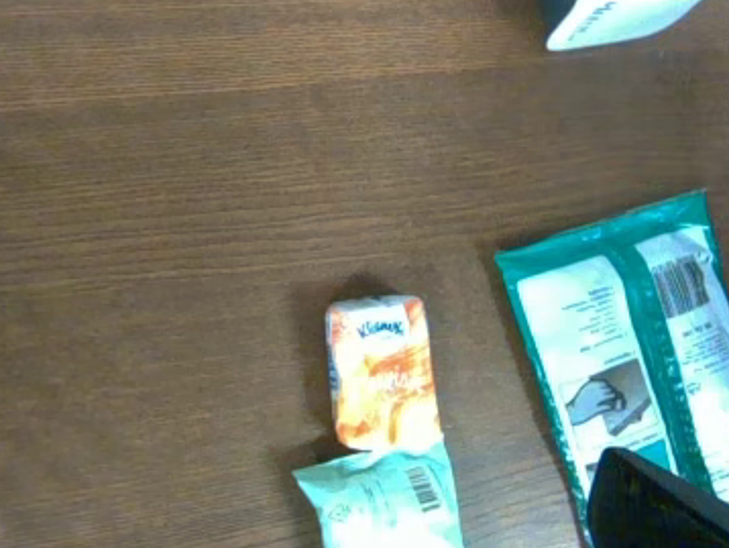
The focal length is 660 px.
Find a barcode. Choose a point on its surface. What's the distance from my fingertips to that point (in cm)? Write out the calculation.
Where the fingertips would meet: at (262, 490), depth ≈ 9.5 cm
Barcode: at (681, 278), depth ≈ 38.7 cm
Ahead = object depth − fingertip depth = 38.7 − 9.5 = 29.2 cm
Right of the fingertips ≈ 24.4 cm
Down from the fingertips ≈ -2.1 cm
Straight-line distance = √(ahead² + right² + down²) = √(29.2² + 24.4² + (-2.1)²) = 38.1 cm
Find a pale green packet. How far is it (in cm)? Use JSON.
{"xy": [381, 496], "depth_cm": 33.5}
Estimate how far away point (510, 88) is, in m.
0.402
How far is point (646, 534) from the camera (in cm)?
8.1
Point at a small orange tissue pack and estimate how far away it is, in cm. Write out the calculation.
Pixel: (377, 333)
Edge pixels: (371, 298), (390, 449)
Span in the image = √((390 − 371)² + (449 − 298)²) = 152 px
True span ≈ 8.0 cm
Depth = focal length × true span ÷ span in the image = 660 × 8.0 ÷ 152 = 34.7 cm
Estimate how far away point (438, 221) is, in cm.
38.7
